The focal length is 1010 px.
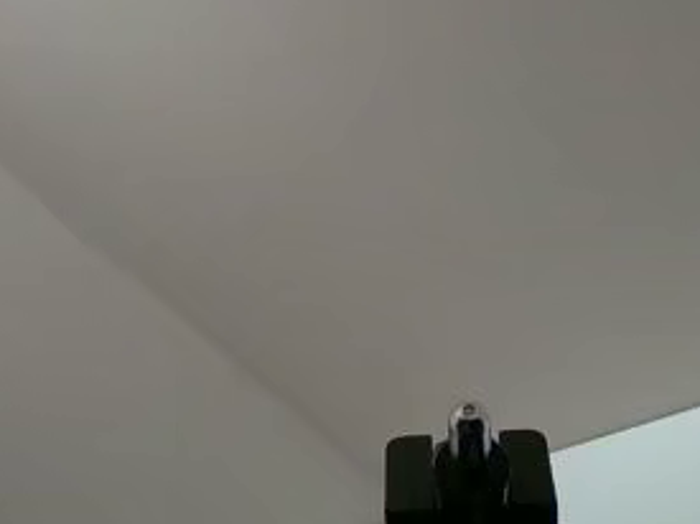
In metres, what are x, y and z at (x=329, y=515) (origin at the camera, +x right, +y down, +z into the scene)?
(-0.017, 0.244, 1.009)

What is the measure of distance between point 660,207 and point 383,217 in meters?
0.23

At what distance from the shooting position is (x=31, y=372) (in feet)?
3.00

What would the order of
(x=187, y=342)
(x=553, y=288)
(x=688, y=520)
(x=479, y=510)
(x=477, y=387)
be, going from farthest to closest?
(x=187, y=342), (x=477, y=387), (x=553, y=288), (x=688, y=520), (x=479, y=510)

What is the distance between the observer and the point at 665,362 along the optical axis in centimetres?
70.5

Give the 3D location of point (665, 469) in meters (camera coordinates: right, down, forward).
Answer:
(0.219, 0.143, 0.692)

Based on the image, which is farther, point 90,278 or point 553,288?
point 90,278

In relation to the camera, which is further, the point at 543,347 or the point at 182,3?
the point at 543,347

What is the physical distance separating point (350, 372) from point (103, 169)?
0.989 ft

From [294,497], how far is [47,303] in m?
0.29

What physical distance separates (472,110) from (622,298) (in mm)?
173

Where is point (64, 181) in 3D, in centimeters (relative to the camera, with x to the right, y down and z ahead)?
(-27.4, -8.0, 99.6)

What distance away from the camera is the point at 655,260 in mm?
631

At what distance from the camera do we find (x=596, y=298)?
2.271 feet

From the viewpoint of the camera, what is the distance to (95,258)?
0.97 metres

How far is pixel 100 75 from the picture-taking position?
815 millimetres

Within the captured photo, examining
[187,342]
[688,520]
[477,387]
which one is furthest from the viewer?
[187,342]

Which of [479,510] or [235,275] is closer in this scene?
[479,510]

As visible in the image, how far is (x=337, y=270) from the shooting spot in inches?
33.63

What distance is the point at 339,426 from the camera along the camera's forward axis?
1075 millimetres

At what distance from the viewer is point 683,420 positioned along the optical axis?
2.355 ft

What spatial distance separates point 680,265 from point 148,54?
16.35 inches

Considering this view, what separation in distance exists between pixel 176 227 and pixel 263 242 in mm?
109
